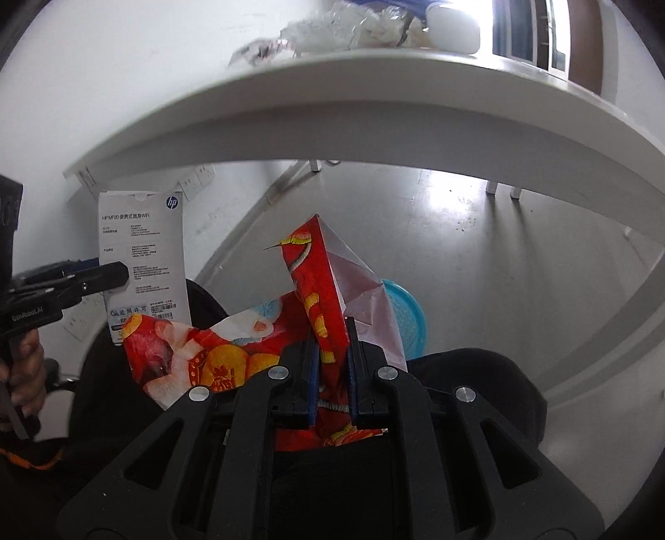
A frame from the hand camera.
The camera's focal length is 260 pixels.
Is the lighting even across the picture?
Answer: No, there is a bright glare at the top and on the floor, while the bottom of the picture is quite dark.
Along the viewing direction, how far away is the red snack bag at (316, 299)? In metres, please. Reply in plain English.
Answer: Around 0.109 m.
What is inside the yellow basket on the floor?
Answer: The round container on the floor is blue, not yellow, and its contents can't be made out.
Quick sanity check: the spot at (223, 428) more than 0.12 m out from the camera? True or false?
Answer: False.
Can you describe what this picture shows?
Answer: A black gripper holds a crumpled, colourful printed wrapper below the edge of a white table, with a white HP-branded box near another black tool held in a hand on the left.
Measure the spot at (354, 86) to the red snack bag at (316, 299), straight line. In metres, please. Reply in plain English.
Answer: The distance is about 0.098 m.
